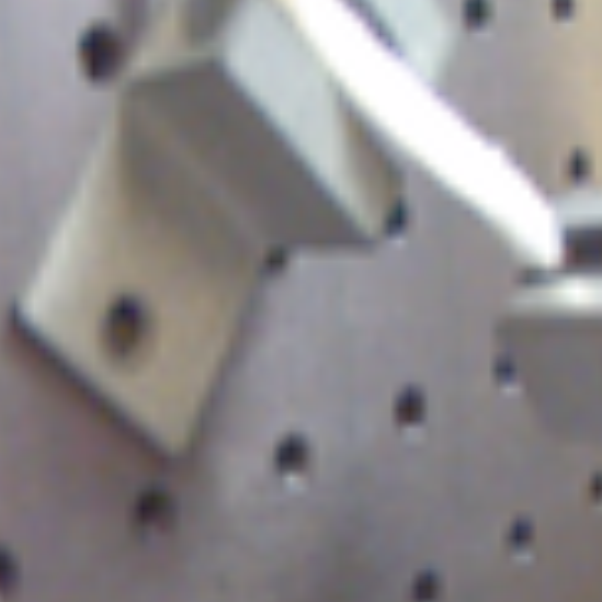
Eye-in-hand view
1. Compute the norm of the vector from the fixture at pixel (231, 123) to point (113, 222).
Approximately 0.021 m.
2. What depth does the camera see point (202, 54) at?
Approximately 0.123 m.
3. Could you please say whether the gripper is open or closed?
I can't tell, as no gripper fingers are clearly visible in the photo.
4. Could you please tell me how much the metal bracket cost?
Can't tell from the photo.
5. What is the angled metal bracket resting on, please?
A grey surface with holes.
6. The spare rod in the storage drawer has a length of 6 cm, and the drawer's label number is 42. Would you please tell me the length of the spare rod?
6 cm.
